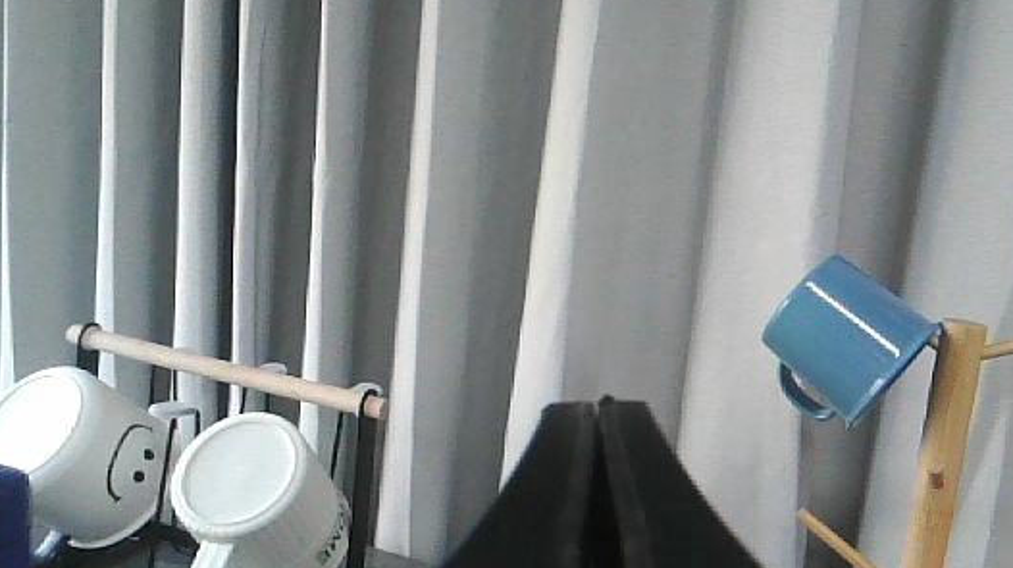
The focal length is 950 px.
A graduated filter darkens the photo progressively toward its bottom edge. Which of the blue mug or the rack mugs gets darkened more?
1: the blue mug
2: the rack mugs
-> 2
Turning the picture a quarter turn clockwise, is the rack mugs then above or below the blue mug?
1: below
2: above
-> 2
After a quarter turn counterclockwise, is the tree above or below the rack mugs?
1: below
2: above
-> 2
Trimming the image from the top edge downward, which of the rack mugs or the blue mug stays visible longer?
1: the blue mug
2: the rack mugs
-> 2
